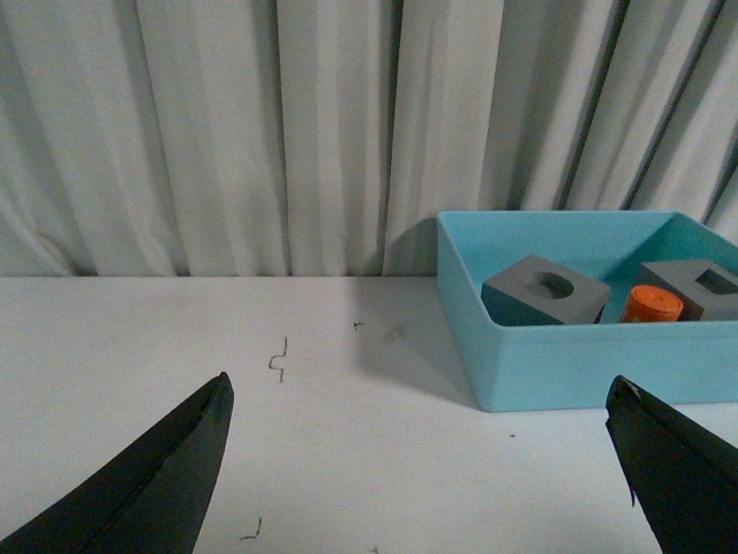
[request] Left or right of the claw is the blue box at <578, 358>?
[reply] right
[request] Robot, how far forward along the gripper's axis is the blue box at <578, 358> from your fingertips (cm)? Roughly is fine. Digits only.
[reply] 22
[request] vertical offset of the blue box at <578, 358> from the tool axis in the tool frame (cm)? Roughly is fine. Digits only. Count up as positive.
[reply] -18
